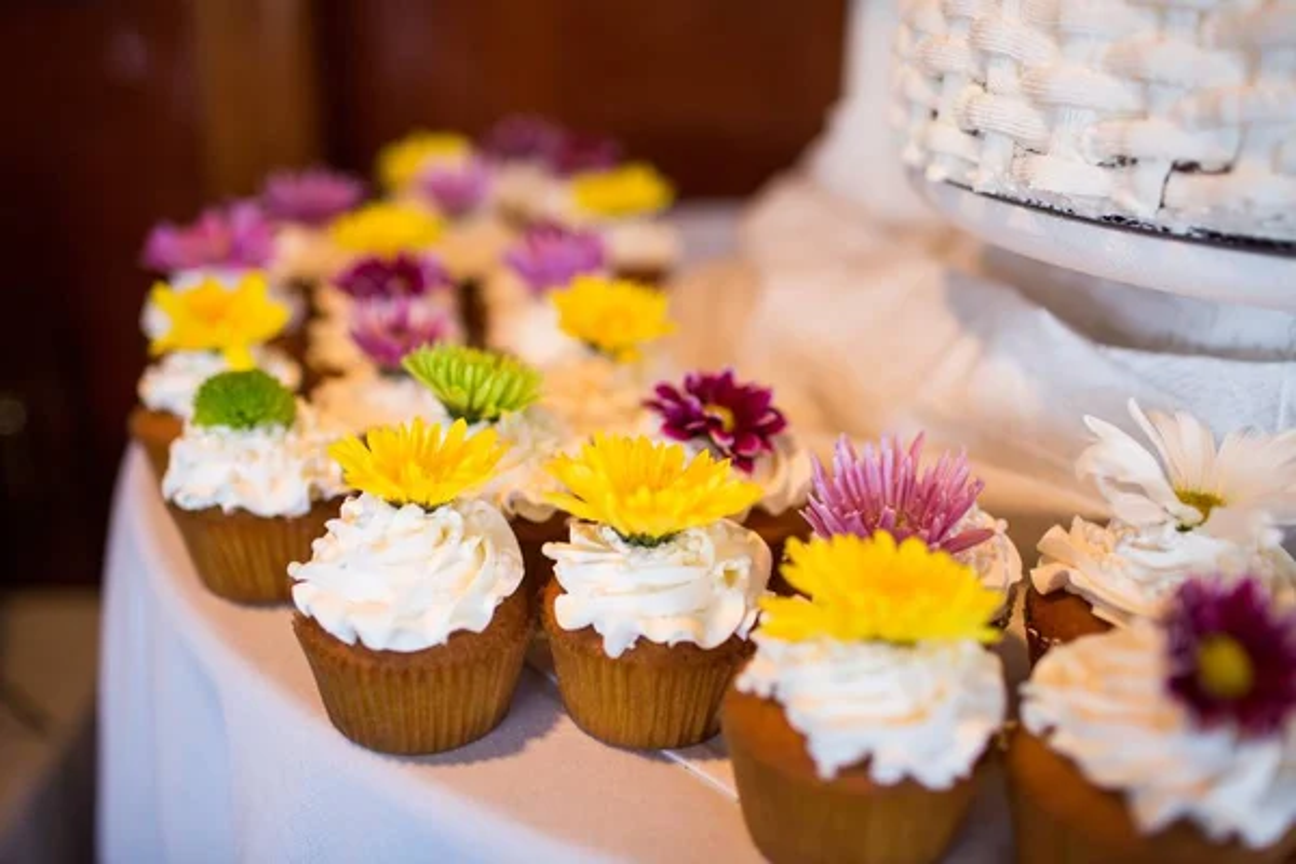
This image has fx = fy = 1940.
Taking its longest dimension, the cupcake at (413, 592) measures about 9.5 centimetres.
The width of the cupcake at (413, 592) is 6.6 centimetres.
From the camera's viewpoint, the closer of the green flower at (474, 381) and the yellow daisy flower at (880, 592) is the yellow daisy flower.
